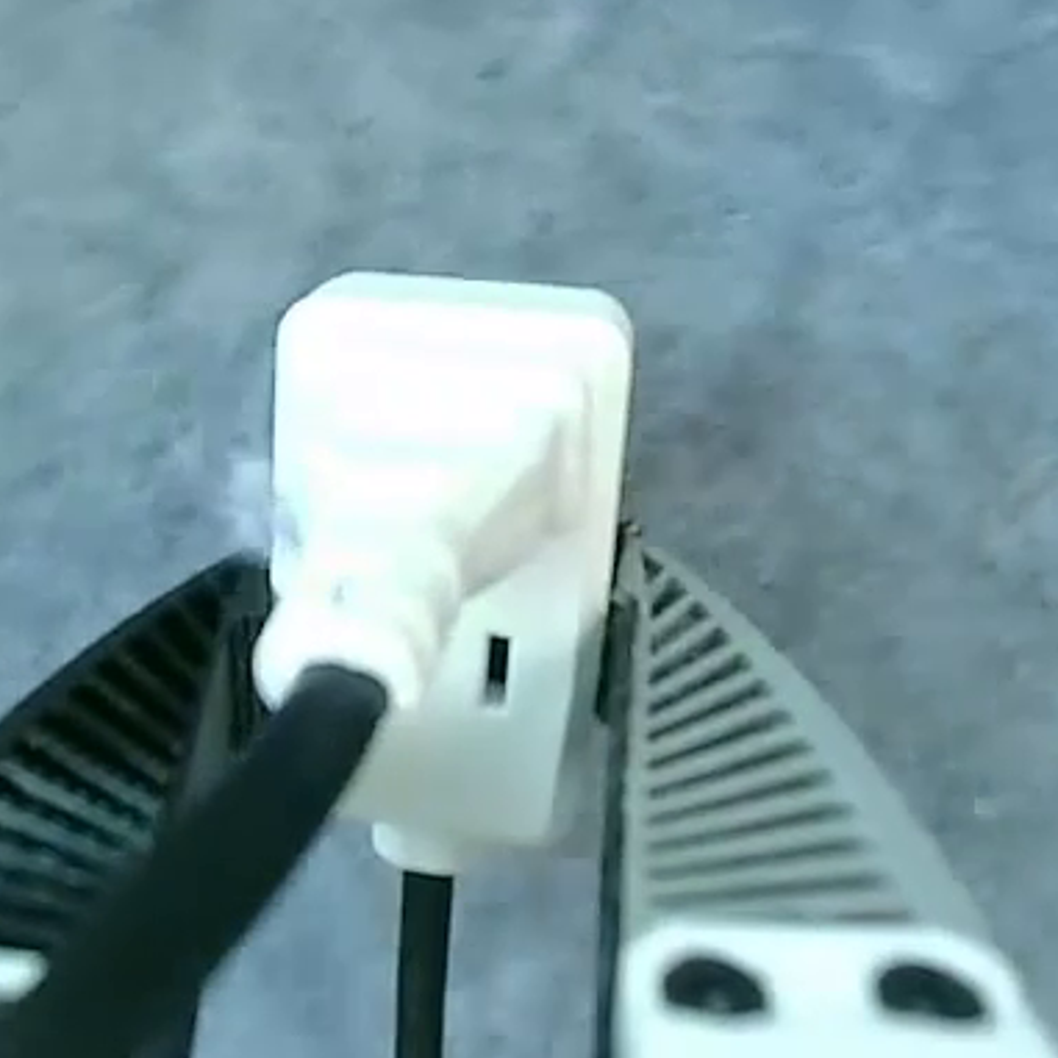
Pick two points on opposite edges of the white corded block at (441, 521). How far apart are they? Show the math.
True span ≈ 6.1 cm
Edges: (416, 866), (460, 282)
Span in pixels = √((460 − 416)² + (866 − 282)²) = 586 px
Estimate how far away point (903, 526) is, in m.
0.133
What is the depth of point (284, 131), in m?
0.149
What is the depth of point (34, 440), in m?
0.167
